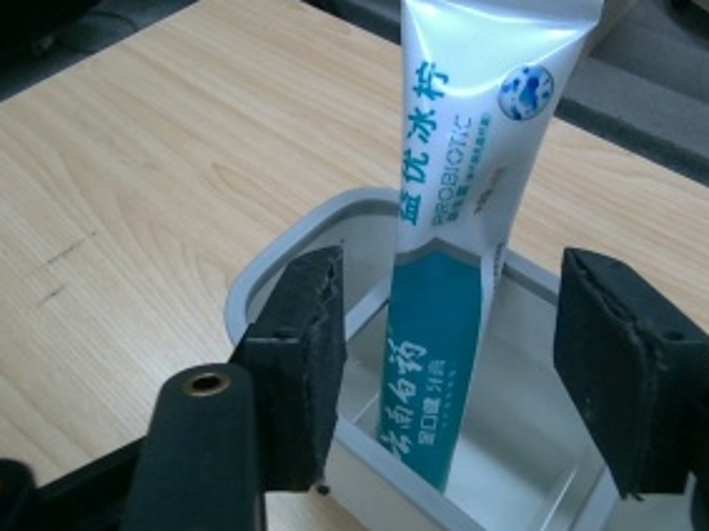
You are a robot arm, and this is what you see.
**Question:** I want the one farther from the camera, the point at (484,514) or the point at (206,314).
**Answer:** Between the point at (206,314) and the point at (484,514), the one that lies farther from the camera is the point at (206,314).

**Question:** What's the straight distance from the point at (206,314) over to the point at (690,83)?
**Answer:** Measured in 3D, the distance from the point at (206,314) to the point at (690,83) is 1.506m.

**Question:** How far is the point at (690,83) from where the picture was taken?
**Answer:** The z-distance from the camera to the point at (690,83) is 1.339m.

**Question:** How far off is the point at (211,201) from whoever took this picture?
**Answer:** The point at (211,201) appears at a camera distance of 0.339m.

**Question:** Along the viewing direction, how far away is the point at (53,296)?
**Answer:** The camera sees the point at (53,296) at a depth of 0.302m.

